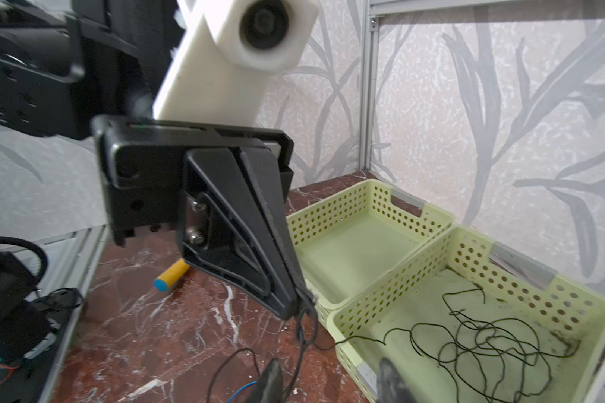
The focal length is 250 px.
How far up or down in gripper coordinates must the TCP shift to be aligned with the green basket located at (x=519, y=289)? Down: 0.163 m.
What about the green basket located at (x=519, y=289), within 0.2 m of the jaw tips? No.
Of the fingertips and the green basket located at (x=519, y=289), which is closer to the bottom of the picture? The fingertips.
